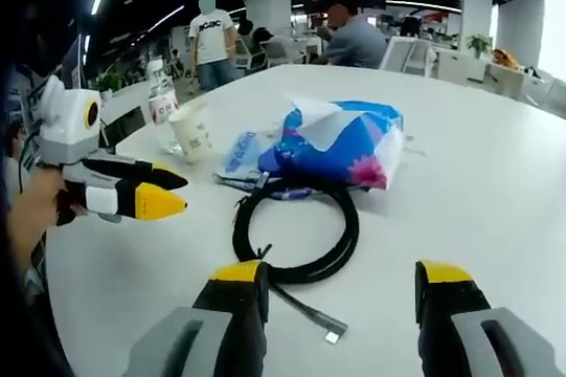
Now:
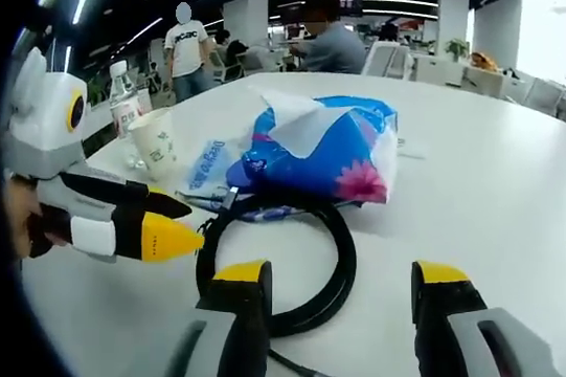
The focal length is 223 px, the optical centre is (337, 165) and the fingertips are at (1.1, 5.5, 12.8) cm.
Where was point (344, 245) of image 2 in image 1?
[350, 219]
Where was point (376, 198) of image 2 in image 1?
[378, 185]
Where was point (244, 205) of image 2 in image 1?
[273, 186]
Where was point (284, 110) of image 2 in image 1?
[309, 112]
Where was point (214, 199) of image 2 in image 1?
[248, 181]
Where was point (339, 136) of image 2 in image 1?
[352, 135]
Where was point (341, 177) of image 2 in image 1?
[352, 167]
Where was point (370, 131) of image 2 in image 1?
[377, 132]
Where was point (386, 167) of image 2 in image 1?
[388, 161]
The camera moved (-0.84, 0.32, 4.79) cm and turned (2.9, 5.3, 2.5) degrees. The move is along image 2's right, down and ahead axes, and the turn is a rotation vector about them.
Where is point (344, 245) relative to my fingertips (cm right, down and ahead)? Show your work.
Match in image 1: (350, 219)
Lens distortion: too large to triangulate
Estimated depth ≈ 15.1 cm
Right of the camera ≈ 0.5 cm
Down from the camera ≈ 5.7 cm
Offset = (right, down, depth) − fingertips = (0.5, 5.7, 15.1) − (1.1, 5.5, 12.8) = (-0.6, 0.2, 2.3) cm
Would closing now pinch that exact spot? no
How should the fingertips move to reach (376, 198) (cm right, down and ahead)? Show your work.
Match in image 1: (378, 185)
Lens distortion: small
Without the rotation = (378, 185) rotated by (-2.9, -5.3, -2.5) degrees = (358, 195)
Disparity in x = 358 − 376 = -18 px
Pixels from centre = 358 − 337 = 21 px
Depth = (focal length × move right − pixels from centre × move ahead) ÷ disparity = (223 × (-0.84) − 21 × 4.79) ÷ (-18) = (-187.32 − 100.59) ÷ (-18) = -287.91 ÷ (-18) = 16.0 cm
Right of the camera = (x − centre x) × depth ÷ focal length = (376 − 337) × 16.0 ÷ 223 = 2.8 cm
Down from the camera = (y − centre y) × depth ÷ focal length = (198 − 165) × 16.0 ÷ 223 = 2.4 cm
Offset = (right, down, depth) − fingertips = (2.8, 2.4, 16.0) − (1.1, 5.5, 12.8) = (1.7, -3.1, 3.2) cm
Would closing now pinch that exact spot? no
